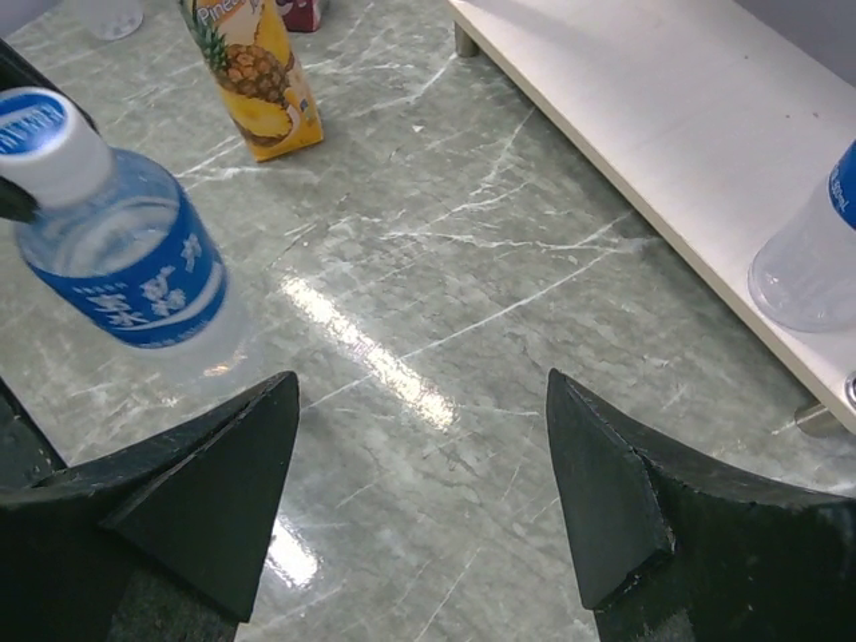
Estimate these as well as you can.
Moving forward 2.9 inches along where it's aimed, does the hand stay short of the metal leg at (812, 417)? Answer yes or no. yes
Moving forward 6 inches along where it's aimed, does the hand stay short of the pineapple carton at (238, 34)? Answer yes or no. yes
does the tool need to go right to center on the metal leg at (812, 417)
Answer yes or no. yes
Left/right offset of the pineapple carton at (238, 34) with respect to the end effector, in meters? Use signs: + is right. -0.15
